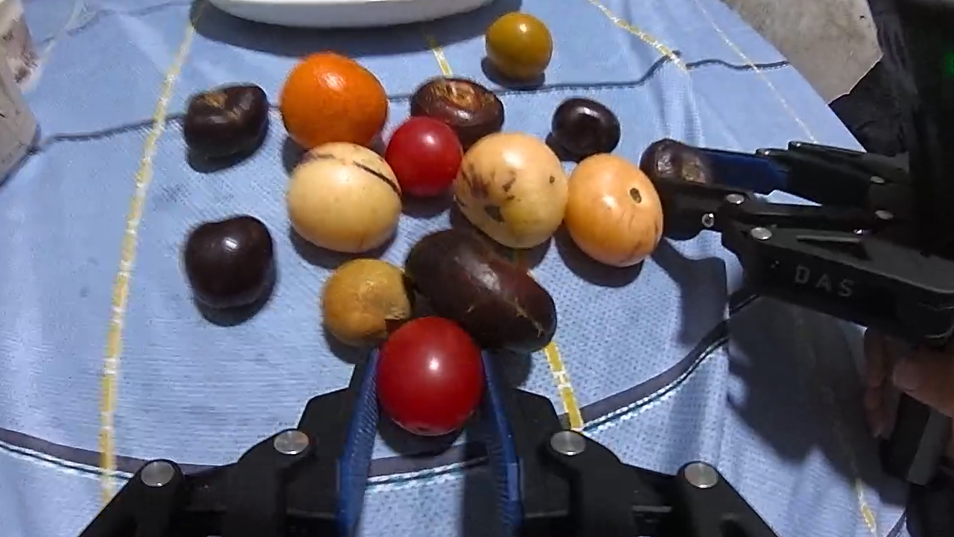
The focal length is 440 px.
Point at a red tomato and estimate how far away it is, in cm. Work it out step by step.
Location: (430, 375)
Endpoints: (430, 316), (430, 437)
Apparent size = 437 - 316 = 121 px
True size: about 3.1 cm
Distance = focal length * true size / apparent size = 440 * 3.1 / 121 = 11.3 cm
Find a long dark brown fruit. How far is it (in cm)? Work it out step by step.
Location: (481, 289)
Endpoints: (414, 245), (550, 341)
Apparent size = sqrt((550 - 414)^2 + (341 - 245)^2) = 166 px
True size: about 4.5 cm
Distance = focal length * true size / apparent size = 440 * 4.5 / 166 = 11.9 cm
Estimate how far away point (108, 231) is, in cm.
15.7
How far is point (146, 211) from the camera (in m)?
0.164
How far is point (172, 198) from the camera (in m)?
0.168
